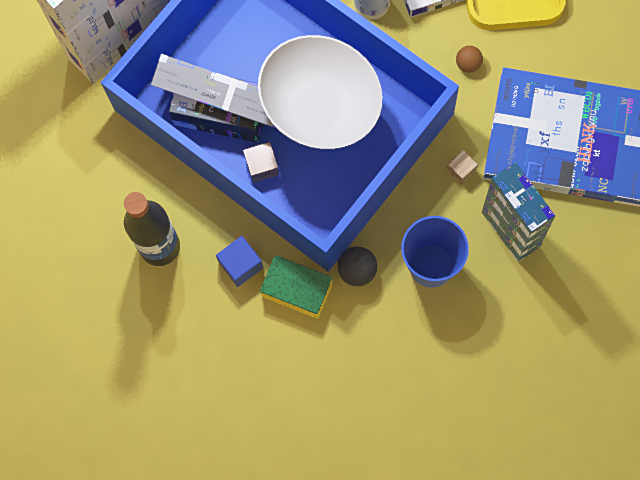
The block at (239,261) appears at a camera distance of 2.1 metres.
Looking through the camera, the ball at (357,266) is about 2.0 metres away.
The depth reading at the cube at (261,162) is 2.1 metres.
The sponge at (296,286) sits 2.1 metres from the camera.
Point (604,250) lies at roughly 2.1 metres from the camera.
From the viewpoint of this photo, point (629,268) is 2.1 metres away.
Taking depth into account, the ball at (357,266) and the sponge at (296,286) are 0.1 metres apart.
